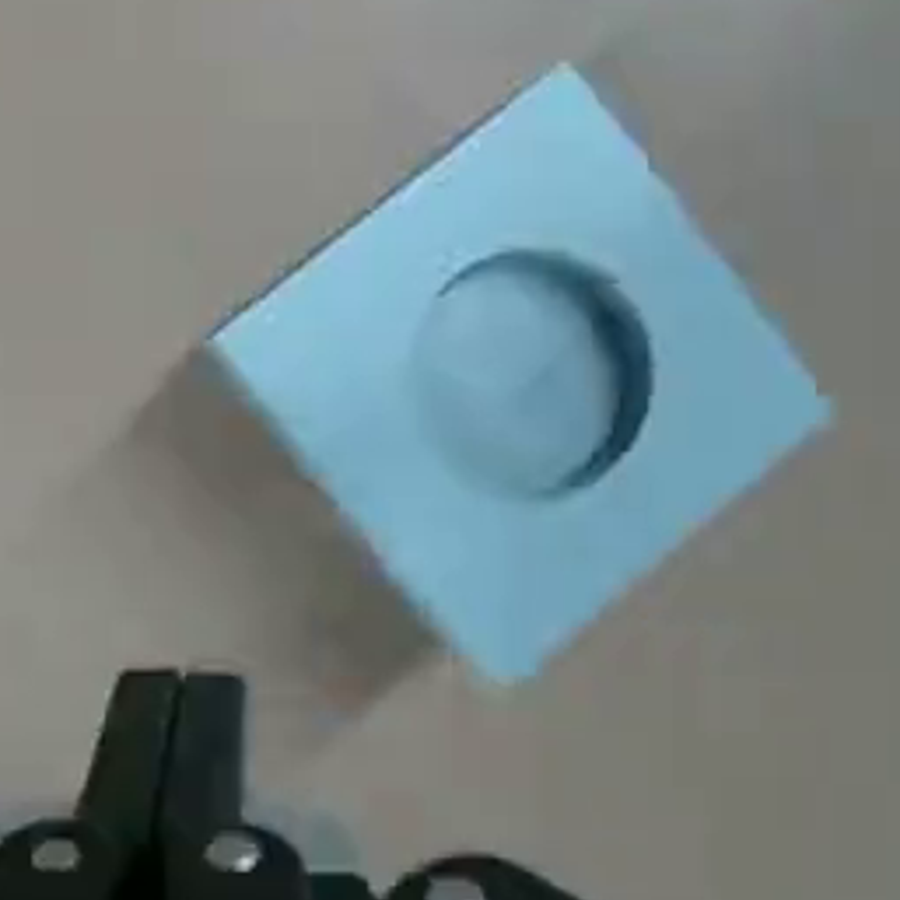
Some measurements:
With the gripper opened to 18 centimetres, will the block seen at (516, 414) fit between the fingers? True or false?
True.
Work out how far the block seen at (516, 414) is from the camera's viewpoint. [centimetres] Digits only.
28.5
